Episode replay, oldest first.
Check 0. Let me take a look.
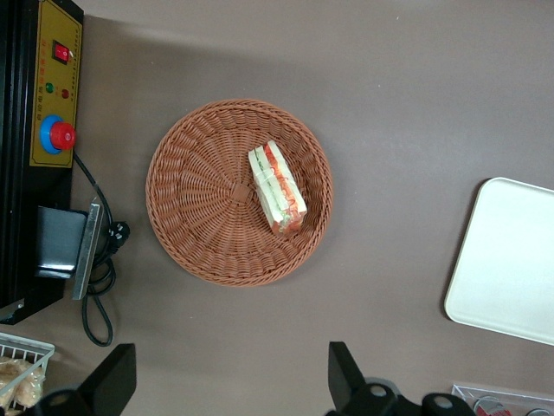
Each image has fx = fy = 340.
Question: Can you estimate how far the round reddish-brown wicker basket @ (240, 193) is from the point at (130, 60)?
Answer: 28.5 cm

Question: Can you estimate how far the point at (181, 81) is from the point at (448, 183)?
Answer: 48.5 cm

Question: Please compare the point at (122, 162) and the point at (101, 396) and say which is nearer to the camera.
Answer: the point at (101, 396)

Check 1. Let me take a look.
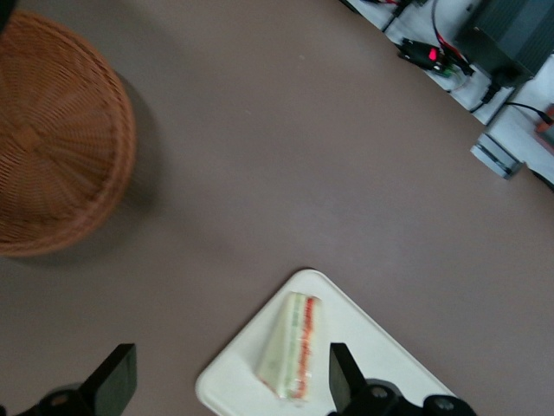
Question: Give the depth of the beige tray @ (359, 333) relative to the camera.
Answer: 52.4 cm

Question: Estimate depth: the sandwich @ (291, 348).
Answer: 45.5 cm

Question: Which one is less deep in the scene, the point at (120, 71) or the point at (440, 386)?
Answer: the point at (120, 71)

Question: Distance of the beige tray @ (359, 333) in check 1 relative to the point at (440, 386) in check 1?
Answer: 16.6 cm

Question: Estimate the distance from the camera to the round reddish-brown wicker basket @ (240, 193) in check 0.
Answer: 55.9 cm

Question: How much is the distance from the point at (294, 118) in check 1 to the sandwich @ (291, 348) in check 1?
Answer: 32.4 cm

